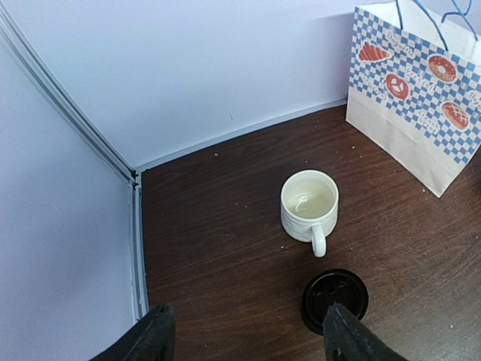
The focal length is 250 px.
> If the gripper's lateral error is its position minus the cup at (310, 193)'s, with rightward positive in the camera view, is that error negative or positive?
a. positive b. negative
b. negative
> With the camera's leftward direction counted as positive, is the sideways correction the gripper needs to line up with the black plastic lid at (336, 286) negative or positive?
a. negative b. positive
a. negative
